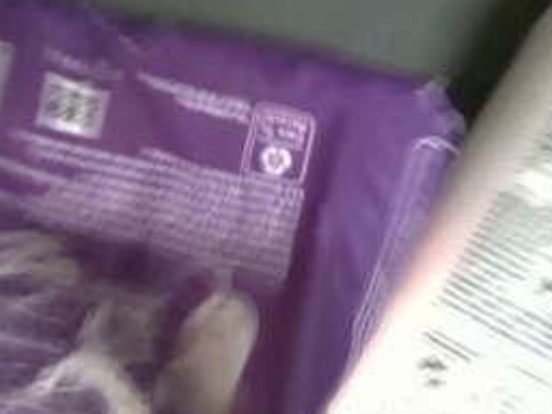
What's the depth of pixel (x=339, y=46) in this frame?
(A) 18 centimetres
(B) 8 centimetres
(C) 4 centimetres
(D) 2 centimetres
(A) 18 centimetres
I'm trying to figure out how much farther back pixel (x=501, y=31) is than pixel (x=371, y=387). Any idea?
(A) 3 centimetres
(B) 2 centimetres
(A) 3 centimetres
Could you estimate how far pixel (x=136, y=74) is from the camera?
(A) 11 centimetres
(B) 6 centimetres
(A) 11 centimetres
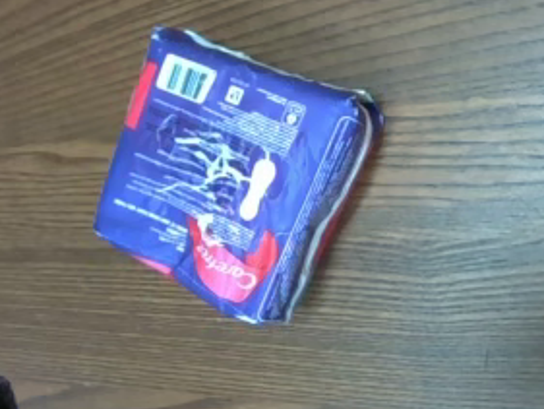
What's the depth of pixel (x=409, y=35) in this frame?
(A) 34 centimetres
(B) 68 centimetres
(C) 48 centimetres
(A) 34 centimetres
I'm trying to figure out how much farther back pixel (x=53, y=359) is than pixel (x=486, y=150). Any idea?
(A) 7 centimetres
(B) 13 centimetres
(B) 13 centimetres
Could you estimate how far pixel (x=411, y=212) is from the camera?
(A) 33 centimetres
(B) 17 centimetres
(A) 33 centimetres
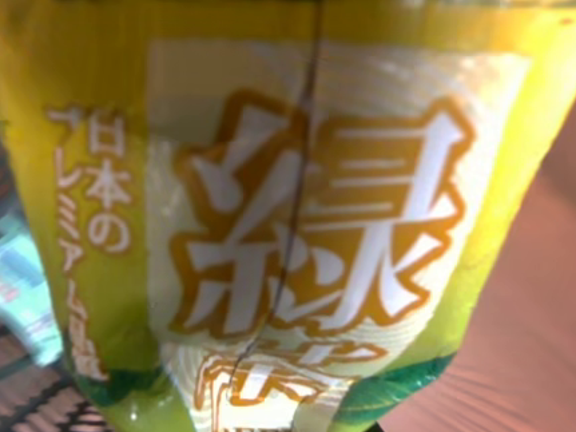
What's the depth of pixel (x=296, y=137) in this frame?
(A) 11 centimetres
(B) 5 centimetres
(B) 5 centimetres
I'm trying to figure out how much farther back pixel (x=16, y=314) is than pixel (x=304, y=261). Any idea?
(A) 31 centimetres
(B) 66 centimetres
(A) 31 centimetres
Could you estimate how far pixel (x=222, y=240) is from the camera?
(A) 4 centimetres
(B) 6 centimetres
(B) 6 centimetres
